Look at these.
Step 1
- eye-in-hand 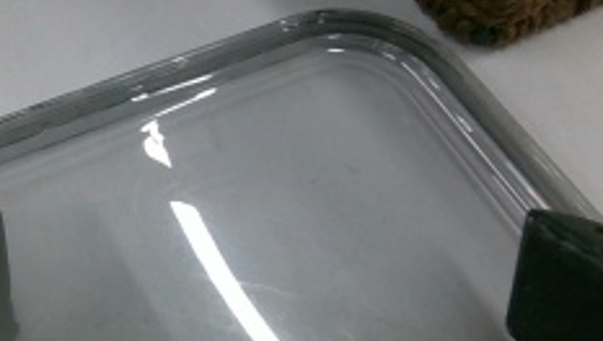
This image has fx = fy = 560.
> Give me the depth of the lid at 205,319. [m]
0.103 metres
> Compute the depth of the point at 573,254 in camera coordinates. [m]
0.079 metres
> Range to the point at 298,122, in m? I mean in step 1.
0.129 metres
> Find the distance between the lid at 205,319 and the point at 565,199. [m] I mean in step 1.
0.078 metres
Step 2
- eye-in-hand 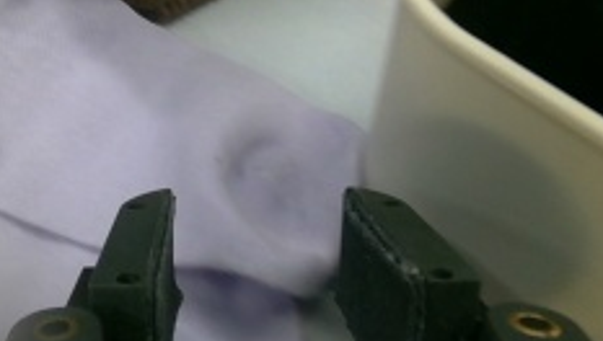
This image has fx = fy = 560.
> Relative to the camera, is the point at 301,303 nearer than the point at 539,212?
Nope
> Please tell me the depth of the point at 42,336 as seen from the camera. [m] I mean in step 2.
0.059 metres
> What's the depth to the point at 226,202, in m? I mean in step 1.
0.116 metres
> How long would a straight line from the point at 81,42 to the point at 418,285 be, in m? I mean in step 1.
0.097 metres
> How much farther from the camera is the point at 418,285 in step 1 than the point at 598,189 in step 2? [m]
0.027 metres
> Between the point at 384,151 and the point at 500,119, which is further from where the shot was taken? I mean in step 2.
The point at 384,151
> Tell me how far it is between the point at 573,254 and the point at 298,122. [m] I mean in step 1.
0.065 metres
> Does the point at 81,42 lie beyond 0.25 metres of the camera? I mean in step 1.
Nope
